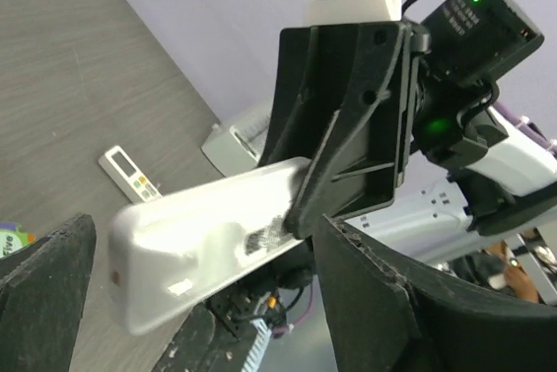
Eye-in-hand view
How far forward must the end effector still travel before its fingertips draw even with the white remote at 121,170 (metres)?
0.283
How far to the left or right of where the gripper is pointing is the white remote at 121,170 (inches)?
left by 5.0
